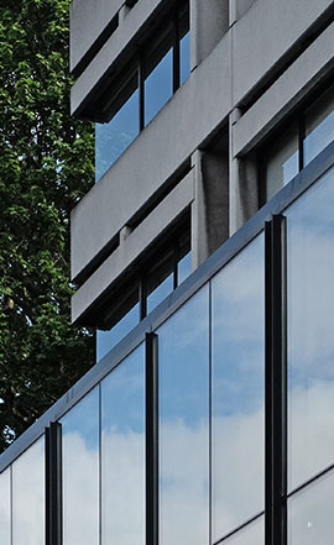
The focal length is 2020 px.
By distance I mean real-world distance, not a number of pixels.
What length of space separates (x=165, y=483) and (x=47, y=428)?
443cm

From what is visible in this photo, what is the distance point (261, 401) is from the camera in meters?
19.5

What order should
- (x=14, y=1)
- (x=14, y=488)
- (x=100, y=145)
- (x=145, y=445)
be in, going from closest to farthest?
(x=145, y=445), (x=14, y=488), (x=100, y=145), (x=14, y=1)

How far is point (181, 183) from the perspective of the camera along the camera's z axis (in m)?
30.0

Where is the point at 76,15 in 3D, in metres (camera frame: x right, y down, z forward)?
(-1.63, -4.62, 36.23)

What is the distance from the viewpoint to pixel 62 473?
25704 mm

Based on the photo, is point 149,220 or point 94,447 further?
point 149,220

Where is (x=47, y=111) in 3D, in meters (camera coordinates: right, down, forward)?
(-2.45, -3.30, 41.41)

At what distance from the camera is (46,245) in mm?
40488

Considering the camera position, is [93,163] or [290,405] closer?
[290,405]

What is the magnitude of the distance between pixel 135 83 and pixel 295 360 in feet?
50.0

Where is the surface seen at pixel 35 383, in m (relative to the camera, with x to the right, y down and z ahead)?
(-2.56, 2.16, 39.32)

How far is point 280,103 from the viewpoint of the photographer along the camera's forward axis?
26157 millimetres

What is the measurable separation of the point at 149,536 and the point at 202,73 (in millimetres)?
9033

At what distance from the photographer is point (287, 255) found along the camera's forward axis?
1922cm

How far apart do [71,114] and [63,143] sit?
3688 millimetres

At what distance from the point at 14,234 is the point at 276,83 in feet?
49.1

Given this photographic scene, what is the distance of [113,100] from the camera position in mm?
34916

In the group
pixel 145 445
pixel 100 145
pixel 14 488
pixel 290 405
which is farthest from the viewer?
pixel 100 145

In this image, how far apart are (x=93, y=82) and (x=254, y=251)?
607 inches

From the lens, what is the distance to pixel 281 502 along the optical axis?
62.0 ft

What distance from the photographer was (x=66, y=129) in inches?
1624

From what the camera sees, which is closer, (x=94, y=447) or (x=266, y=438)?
(x=266, y=438)
